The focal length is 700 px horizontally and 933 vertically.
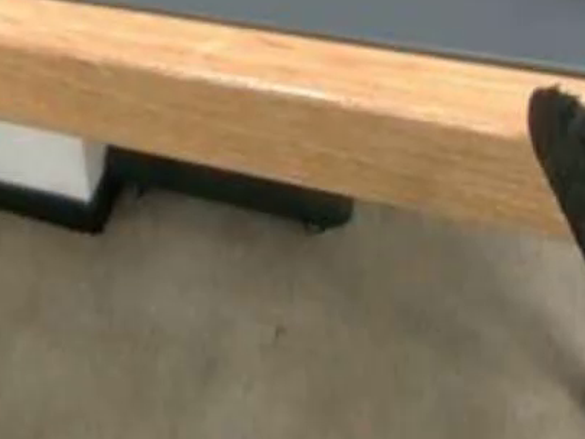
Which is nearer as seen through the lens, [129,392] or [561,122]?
[561,122]

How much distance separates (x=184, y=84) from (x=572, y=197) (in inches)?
4.05

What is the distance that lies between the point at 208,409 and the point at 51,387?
0.796 ft

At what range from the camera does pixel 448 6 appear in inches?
8.29

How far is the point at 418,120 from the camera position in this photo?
181 millimetres

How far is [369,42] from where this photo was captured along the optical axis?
0.20 metres

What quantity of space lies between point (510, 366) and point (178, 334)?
51.1 centimetres

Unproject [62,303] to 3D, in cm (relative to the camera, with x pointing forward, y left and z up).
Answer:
(116.1, 38.5, -10.7)

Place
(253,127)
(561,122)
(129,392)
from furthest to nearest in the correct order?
(129,392), (253,127), (561,122)

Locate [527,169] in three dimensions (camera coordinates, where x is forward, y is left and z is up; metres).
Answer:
(0.179, -0.056, 0.010)

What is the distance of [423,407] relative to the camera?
1.10m

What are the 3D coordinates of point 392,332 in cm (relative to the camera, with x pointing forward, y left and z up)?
(117.5, -15.2, -13.1)

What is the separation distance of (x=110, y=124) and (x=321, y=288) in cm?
102.4

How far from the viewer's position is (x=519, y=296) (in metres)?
1.24

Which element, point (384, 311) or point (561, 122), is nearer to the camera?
point (561, 122)

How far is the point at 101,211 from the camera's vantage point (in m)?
1.26

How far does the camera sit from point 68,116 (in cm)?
20.1

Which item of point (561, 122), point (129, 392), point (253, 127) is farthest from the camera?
point (129, 392)

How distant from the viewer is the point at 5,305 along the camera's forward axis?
1148 millimetres

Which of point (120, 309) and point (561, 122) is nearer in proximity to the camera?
point (561, 122)

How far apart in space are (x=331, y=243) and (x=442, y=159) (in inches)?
42.97

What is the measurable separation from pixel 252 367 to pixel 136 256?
0.873 ft

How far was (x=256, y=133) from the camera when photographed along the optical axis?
0.631 ft
